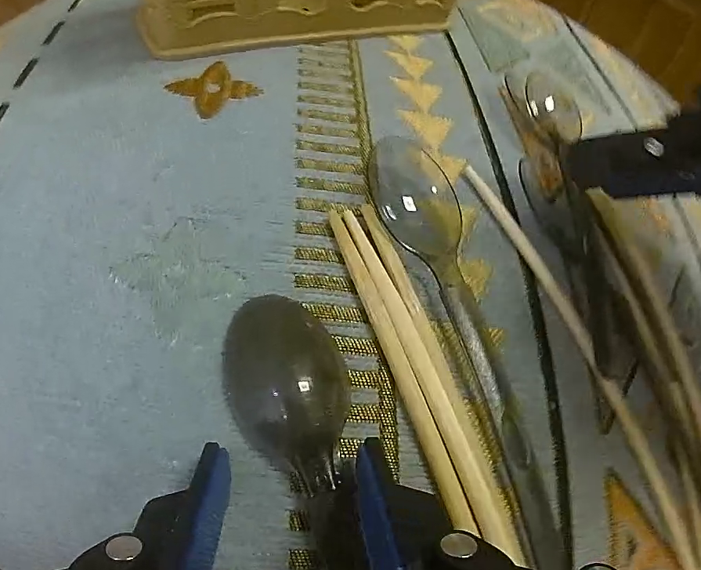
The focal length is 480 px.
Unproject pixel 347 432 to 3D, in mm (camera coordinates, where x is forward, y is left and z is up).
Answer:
(136, 0, -43)

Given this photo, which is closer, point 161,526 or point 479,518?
point 161,526

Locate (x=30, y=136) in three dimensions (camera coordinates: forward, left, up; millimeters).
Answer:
(172, 138, 71)

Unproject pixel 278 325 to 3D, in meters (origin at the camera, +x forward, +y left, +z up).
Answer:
(0.134, 0.020, -0.011)

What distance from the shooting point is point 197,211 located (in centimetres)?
16.6

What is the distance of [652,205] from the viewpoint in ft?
0.758

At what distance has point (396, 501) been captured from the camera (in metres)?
0.088

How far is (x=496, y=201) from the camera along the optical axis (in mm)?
195

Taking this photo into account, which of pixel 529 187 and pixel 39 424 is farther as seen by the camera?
pixel 529 187

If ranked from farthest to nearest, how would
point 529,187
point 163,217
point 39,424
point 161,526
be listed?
point 529,187
point 163,217
point 39,424
point 161,526

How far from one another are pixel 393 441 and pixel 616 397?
93mm

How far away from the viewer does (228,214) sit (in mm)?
167

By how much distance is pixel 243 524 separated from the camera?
0.381 ft

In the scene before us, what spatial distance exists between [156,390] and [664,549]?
0.629ft

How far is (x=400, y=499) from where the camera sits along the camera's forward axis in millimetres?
88

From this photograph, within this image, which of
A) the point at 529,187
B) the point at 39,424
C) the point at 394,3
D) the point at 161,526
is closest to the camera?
the point at 161,526

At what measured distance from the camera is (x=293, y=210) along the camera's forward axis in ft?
0.568

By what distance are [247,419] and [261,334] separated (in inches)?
0.95

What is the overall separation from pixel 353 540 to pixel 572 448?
8.3cm

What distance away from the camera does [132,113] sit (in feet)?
0.614

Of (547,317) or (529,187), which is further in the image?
(529,187)

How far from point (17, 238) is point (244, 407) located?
10.9 cm

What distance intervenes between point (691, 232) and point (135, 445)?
296mm
